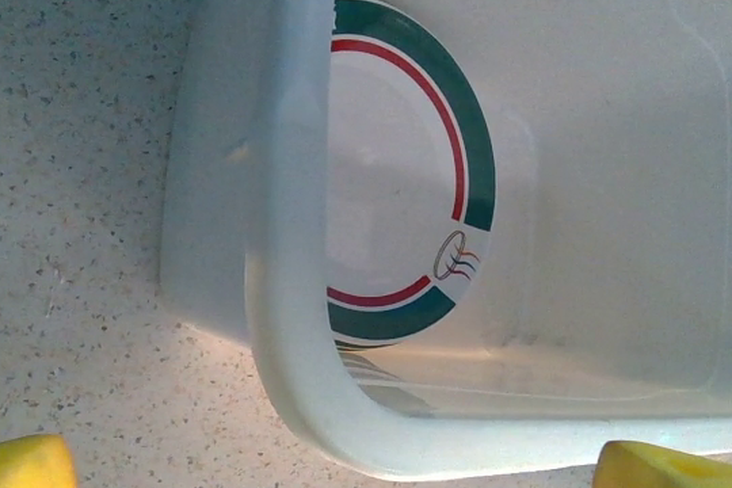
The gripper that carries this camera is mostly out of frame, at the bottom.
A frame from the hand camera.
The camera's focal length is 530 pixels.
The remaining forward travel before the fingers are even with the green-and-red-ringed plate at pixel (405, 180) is 23 centimeters.
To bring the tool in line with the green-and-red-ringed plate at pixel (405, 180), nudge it right.
